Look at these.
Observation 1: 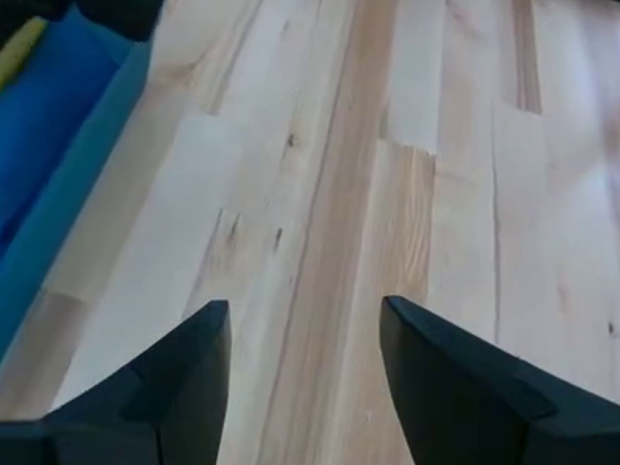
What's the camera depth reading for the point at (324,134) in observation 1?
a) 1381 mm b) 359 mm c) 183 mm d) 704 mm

b

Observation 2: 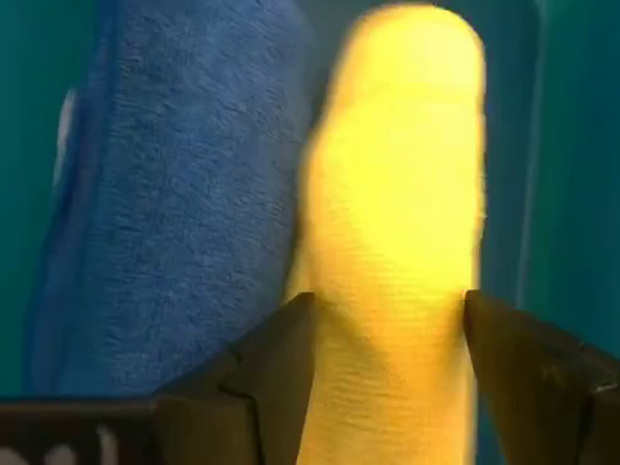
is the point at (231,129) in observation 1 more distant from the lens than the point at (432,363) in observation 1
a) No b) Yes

b

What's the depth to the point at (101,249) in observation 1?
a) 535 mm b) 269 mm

b

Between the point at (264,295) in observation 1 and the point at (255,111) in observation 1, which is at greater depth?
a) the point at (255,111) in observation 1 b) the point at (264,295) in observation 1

a

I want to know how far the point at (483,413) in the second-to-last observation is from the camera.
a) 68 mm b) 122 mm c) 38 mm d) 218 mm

a

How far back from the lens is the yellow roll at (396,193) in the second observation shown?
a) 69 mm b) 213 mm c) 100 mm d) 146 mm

c

